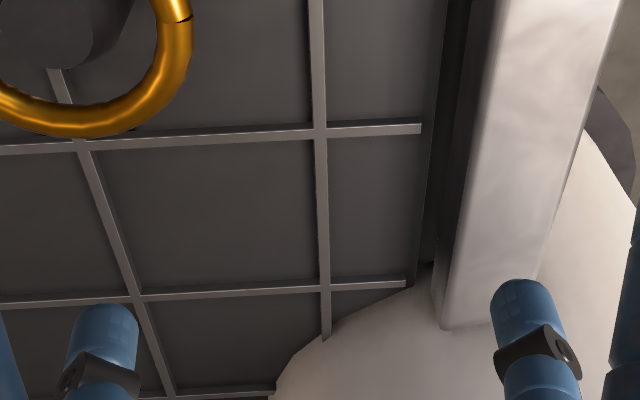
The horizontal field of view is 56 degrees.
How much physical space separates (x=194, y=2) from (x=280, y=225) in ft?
0.538

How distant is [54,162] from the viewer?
369 mm

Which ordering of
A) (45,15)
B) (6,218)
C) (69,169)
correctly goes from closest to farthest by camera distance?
(45,15)
(69,169)
(6,218)

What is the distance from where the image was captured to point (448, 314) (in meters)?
0.417

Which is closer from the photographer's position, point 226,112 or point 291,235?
point 226,112

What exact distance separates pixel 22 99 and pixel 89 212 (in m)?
0.141

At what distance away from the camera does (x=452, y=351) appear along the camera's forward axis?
0.417 meters

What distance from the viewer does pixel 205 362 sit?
0.517 meters

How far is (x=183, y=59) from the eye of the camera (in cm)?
25.5

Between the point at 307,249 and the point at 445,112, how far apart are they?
13.6 cm

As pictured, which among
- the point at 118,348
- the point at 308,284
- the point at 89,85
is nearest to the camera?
the point at 118,348

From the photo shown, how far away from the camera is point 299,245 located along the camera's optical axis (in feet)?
1.403

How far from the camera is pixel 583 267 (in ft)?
1.496

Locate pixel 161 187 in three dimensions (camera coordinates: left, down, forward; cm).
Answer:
(10.2, -0.8, 38.6)

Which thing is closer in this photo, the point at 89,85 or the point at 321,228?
the point at 89,85

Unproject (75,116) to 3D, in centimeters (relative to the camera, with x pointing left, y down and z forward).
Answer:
(11.1, -3.8, 27.2)

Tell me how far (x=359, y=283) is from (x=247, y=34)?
0.678ft

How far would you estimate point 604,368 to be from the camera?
1.283 feet

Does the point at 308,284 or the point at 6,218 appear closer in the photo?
the point at 6,218

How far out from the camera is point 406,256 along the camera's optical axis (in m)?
0.441

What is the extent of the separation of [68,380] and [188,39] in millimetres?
149

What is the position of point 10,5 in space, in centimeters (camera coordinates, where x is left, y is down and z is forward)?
(12.0, -7.6, 23.4)

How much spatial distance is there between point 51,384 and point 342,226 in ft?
1.017
